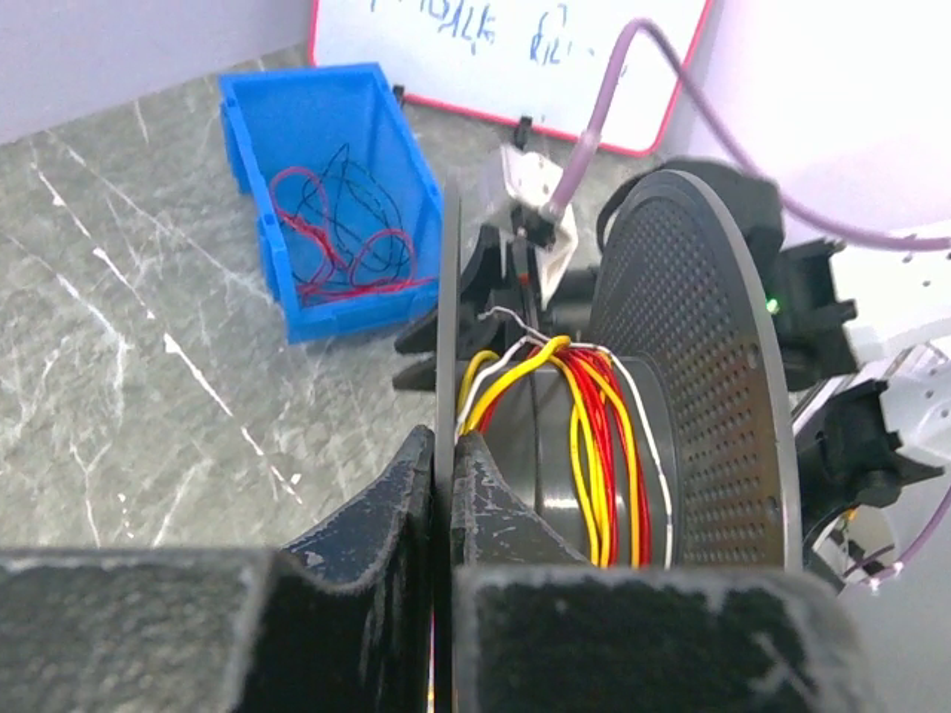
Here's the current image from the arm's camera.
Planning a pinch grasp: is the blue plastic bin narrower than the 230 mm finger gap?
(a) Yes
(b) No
(a)
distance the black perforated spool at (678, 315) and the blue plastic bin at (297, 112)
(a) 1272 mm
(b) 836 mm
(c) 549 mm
(c)
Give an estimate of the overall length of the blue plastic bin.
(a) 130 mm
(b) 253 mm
(b)
